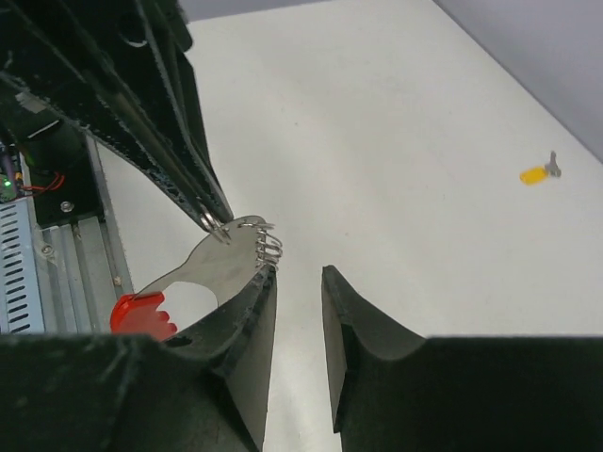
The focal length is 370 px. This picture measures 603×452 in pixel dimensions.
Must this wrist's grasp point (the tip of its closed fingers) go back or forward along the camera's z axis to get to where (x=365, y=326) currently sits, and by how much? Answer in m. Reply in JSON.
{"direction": "back", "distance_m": 0.065}

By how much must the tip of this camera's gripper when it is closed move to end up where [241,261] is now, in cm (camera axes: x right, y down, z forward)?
(-2.8, -0.2, 2.6)

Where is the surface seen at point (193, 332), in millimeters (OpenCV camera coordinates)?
(-24, 23, 80)

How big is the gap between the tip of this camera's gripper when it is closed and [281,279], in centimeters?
27.4

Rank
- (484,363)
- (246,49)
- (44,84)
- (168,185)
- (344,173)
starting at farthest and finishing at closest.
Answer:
(246,49)
(344,173)
(168,185)
(44,84)
(484,363)

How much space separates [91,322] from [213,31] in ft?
1.694

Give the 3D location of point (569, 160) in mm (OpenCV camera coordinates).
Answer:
(420, -107, 571)

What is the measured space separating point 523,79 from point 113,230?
726mm

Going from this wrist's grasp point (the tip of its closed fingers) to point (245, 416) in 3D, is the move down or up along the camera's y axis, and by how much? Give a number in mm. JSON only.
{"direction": "down", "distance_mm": 19}

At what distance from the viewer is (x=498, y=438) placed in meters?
0.029

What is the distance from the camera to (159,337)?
184 mm

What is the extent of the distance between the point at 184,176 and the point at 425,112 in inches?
21.15

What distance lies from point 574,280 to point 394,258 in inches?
9.26

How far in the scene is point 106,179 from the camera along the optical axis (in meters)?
0.462

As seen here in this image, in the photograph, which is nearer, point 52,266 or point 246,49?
point 52,266

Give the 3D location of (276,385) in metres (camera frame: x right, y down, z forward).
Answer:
(-0.026, 0.156, 0.362)

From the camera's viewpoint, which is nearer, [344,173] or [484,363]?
[484,363]

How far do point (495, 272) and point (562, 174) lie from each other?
0.229 m

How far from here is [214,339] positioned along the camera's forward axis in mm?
75

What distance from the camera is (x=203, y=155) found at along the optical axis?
0.165 metres

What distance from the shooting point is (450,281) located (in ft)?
1.448

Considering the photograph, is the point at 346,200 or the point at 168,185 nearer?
the point at 168,185

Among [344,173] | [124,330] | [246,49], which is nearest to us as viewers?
[124,330]

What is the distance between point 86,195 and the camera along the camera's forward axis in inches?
17.33

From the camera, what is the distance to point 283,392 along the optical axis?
0.360m

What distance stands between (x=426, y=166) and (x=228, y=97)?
0.314 metres

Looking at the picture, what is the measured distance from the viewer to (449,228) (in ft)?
1.577
